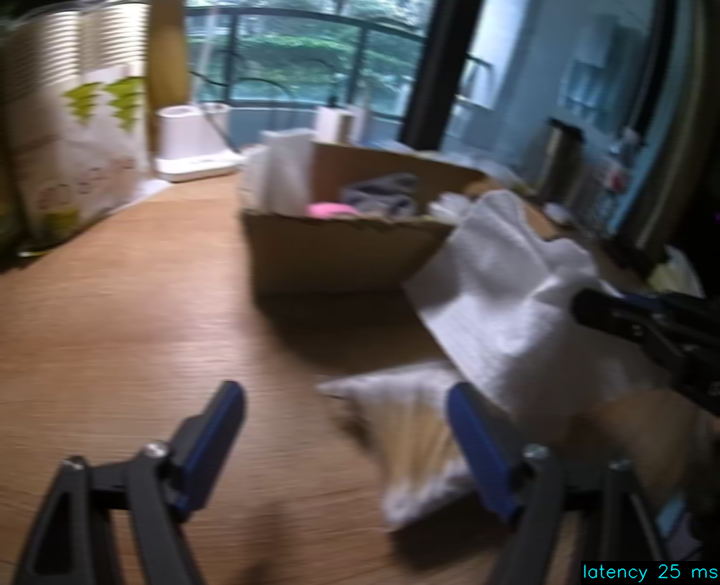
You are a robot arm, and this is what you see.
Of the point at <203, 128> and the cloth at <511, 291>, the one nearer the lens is the cloth at <511, 291>.
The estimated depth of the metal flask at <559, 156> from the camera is 44.8 centimetres.
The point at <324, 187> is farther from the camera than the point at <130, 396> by 15.6 centimetres.
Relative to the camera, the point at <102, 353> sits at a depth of 14.0 centimetres.
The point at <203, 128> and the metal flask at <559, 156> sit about 55.9 centimetres from each other.
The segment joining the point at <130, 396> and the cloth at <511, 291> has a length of 21.2 centimetres.
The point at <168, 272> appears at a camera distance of 20.2 centimetres.
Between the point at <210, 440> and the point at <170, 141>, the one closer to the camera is the point at <210, 440>.
